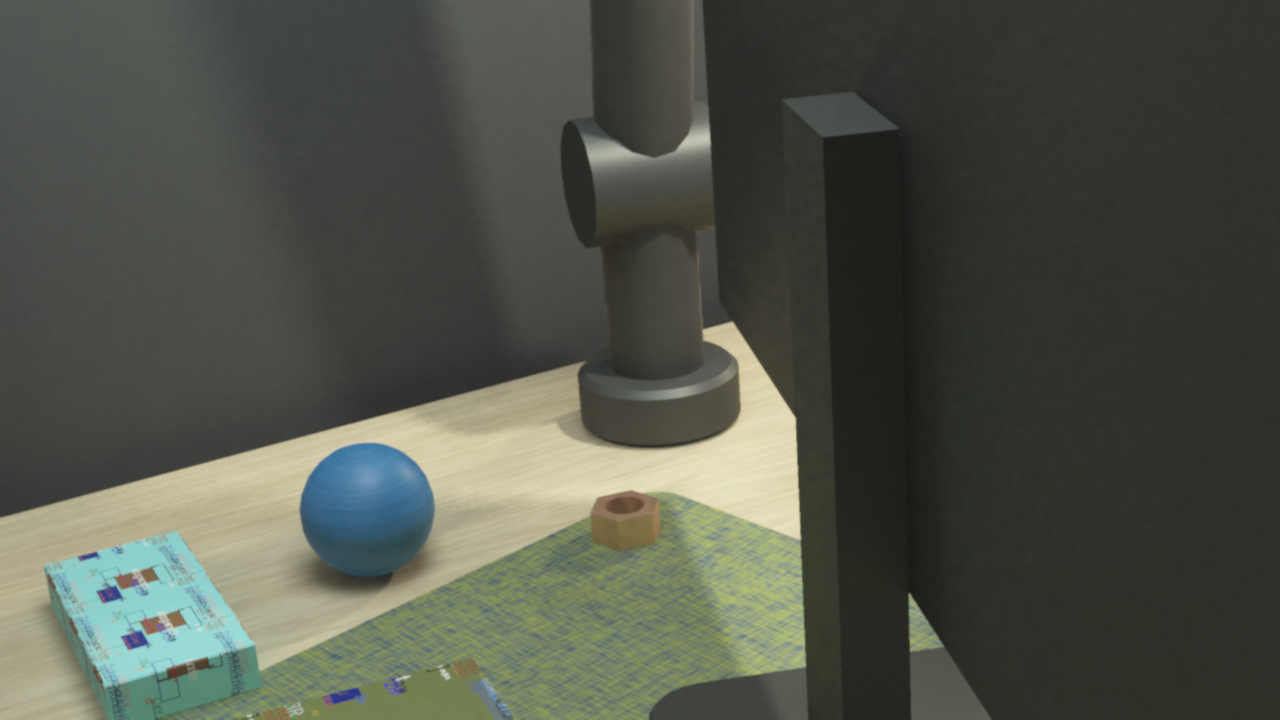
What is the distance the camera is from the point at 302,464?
1094 millimetres

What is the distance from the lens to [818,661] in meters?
0.707

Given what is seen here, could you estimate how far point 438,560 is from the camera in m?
0.968

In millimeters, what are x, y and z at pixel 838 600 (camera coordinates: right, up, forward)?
(69, -83, 661)

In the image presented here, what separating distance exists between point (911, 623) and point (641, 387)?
0.258m

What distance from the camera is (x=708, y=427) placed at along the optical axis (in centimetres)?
108.2

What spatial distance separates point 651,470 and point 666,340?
0.076m

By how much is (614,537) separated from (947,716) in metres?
0.235

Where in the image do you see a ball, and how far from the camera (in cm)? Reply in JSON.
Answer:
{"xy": [367, 509], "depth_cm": 91.9}

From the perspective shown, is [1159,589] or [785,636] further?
[785,636]

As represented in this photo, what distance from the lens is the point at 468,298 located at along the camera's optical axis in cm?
120.0

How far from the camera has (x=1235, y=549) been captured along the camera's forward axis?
40.0 cm

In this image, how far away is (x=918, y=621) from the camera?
2.874ft

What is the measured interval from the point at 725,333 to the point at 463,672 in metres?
0.487

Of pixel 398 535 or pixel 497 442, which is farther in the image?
pixel 497 442

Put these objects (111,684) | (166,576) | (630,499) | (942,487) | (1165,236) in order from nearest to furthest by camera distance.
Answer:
1. (1165,236)
2. (942,487)
3. (111,684)
4. (166,576)
5. (630,499)

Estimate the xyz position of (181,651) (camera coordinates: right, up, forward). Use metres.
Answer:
(-0.204, -0.130, 0.849)

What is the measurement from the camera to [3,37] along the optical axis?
1.015 m
